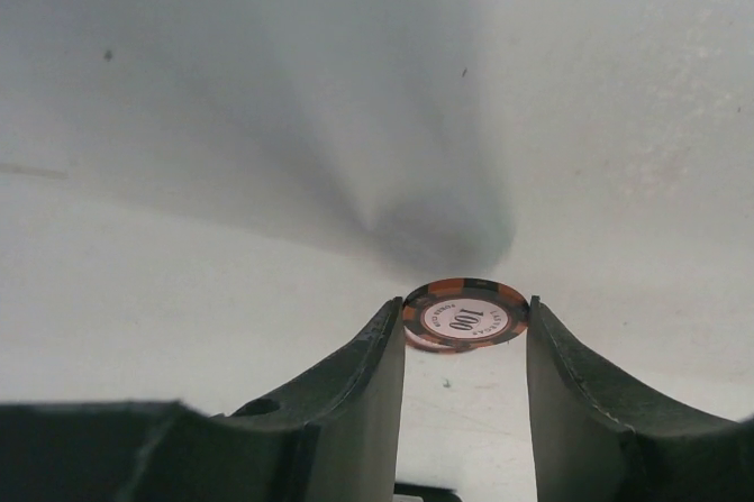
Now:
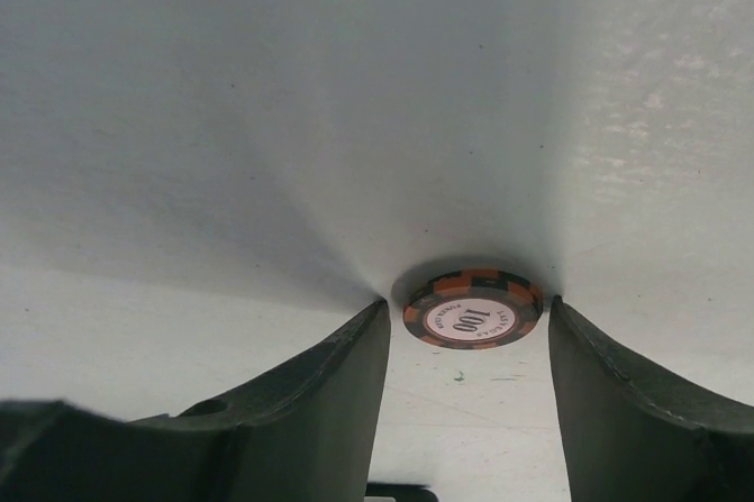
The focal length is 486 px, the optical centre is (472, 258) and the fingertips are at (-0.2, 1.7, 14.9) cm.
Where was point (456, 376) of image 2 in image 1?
[458, 375]
